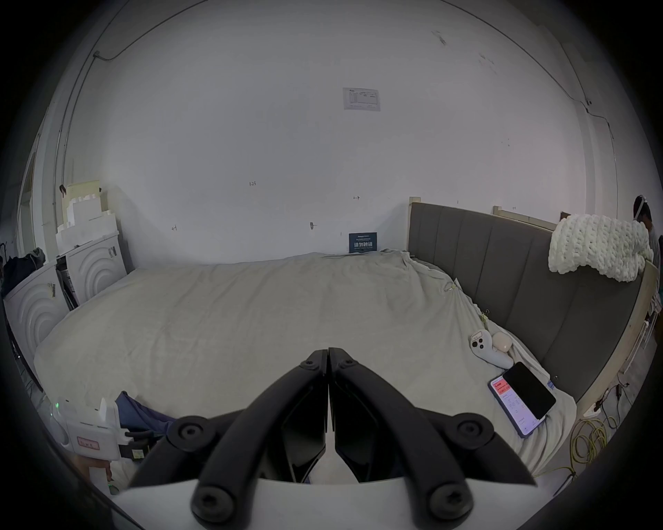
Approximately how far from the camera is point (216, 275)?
92.1 centimetres

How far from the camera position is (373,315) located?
0.560 metres

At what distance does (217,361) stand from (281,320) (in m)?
0.225

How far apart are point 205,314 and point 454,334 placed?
30.58 inches

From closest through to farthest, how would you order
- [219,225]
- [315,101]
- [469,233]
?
[469,233]
[315,101]
[219,225]

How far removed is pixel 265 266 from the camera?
103.9 cm

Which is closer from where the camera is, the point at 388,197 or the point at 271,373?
the point at 271,373

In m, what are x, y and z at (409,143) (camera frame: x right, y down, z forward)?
(0.484, -0.767, 1.022)

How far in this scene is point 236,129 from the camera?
912 mm

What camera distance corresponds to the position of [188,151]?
0.913 meters

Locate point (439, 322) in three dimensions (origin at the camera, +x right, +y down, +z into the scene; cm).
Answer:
(30.2, 16.2, 48.7)

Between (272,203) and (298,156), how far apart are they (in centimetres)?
32.0

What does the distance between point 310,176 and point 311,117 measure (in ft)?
1.222

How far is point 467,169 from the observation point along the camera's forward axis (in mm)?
1087

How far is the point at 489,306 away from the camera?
1.530 ft

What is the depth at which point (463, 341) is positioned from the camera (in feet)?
1.339

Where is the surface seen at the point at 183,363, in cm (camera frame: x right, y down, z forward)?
(-38.6, 25.4, 37.1)

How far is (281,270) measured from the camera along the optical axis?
0.955 metres

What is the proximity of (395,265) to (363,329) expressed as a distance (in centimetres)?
47.7

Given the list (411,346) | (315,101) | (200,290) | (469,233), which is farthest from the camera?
(315,101)

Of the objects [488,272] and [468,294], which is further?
[468,294]

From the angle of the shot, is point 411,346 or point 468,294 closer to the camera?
point 411,346

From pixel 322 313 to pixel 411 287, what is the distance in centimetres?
34.7
